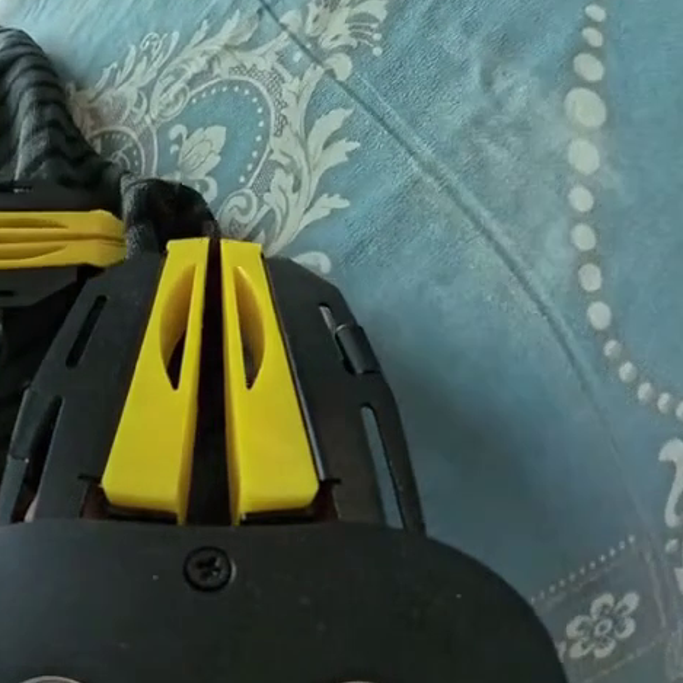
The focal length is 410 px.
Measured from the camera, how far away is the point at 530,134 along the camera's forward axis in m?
0.184

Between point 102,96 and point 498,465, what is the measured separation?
407 millimetres

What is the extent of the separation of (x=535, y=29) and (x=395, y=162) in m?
0.115

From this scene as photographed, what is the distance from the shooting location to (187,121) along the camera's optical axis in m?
0.248

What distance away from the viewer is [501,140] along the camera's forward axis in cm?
18.9

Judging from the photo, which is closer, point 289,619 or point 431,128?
point 289,619

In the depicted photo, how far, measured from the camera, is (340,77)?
0.700 ft

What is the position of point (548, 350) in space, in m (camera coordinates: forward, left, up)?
(0.187, -0.097, -0.007)

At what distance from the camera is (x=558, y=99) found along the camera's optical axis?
0.584 feet

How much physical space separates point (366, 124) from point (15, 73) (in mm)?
344

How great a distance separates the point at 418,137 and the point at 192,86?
175 mm

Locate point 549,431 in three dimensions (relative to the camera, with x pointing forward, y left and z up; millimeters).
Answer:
(186, -99, -44)

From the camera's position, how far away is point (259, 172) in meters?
0.232

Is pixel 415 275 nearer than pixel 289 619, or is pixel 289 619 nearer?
pixel 289 619

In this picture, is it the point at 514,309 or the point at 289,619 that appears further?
the point at 514,309

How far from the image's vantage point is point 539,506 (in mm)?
187

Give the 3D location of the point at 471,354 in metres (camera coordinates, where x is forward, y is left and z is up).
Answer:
(0.198, -0.062, -0.008)

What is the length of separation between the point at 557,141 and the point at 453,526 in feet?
0.625

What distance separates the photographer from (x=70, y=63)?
29.7cm

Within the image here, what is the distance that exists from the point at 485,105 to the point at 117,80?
30.8 centimetres

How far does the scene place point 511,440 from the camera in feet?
0.631
